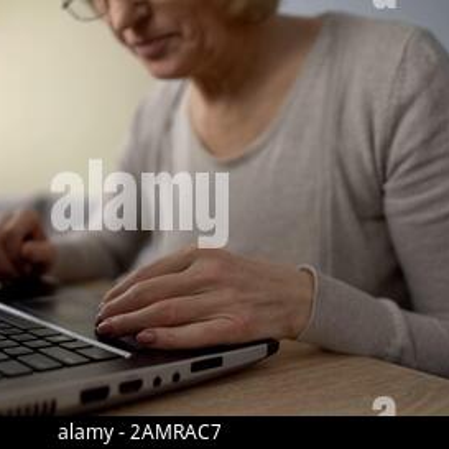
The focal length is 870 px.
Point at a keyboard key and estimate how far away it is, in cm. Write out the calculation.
Pixel: (64, 356)
Edge pixels: (41, 349), (86, 362)
Size in the image = sqrt((86 - 41)^2 + (362 - 349)^2) = 47 px
True size: about 3.2 cm
Depth = focal length * true size / size in the image = 870 * 3.2 / 47 = 59.2 cm
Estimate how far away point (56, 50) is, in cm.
111.4
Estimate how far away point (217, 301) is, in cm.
64.0
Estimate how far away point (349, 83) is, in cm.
85.2
